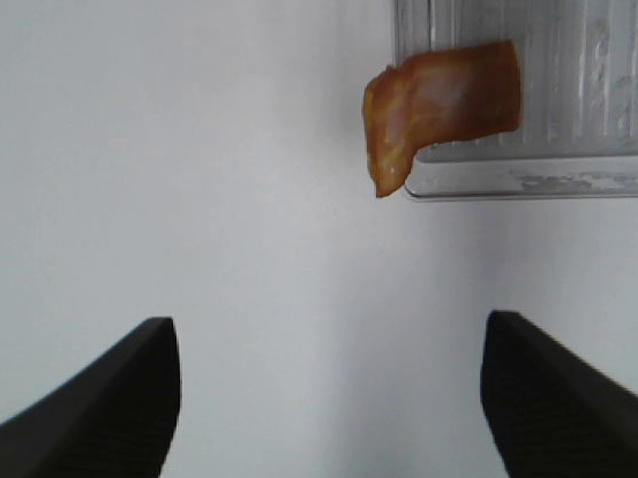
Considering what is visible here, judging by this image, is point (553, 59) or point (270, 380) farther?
point (270, 380)

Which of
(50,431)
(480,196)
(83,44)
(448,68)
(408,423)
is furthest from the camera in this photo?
(408,423)

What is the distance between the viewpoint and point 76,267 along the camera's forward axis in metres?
0.32

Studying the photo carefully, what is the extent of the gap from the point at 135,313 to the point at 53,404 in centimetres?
24.7

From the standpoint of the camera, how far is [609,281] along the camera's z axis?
11.16 inches

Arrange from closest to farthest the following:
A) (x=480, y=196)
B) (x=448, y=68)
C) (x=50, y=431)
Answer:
(x=50, y=431)
(x=480, y=196)
(x=448, y=68)

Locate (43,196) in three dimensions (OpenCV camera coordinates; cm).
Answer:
(-14.8, -2.3, 30.9)

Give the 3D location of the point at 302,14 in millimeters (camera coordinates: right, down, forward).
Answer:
(-8, -106, 264)

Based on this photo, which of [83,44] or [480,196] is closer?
[480,196]

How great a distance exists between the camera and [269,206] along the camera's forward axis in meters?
0.29

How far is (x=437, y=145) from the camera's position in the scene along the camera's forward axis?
0.896 ft

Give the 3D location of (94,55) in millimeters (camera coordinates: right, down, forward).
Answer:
(-112, -91, 282)

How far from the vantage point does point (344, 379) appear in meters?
0.32

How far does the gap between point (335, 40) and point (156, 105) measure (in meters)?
0.10

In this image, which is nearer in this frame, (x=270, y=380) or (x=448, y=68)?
(x=448, y=68)

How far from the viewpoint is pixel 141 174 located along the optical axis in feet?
0.98

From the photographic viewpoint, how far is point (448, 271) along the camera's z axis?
0.960 feet

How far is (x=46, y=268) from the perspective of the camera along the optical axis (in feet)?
1.06

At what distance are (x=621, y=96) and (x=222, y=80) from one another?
0.19m

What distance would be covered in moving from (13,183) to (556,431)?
302 mm

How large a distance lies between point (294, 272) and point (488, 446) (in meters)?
0.14

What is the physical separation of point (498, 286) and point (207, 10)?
0.20 meters

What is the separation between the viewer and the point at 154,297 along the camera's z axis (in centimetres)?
31.9
